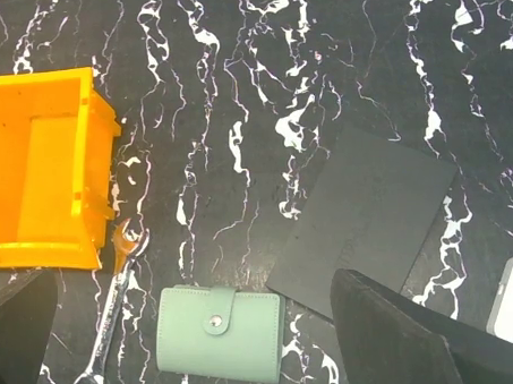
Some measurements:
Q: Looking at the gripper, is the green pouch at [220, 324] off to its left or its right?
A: Right.
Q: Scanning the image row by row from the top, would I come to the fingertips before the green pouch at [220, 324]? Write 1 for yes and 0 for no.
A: 1.
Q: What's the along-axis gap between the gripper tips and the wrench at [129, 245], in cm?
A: 20.5 centimeters.
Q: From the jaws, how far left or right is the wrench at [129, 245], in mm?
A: 57 millimeters left.
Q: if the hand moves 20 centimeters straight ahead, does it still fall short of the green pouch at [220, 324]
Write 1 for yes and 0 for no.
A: 0
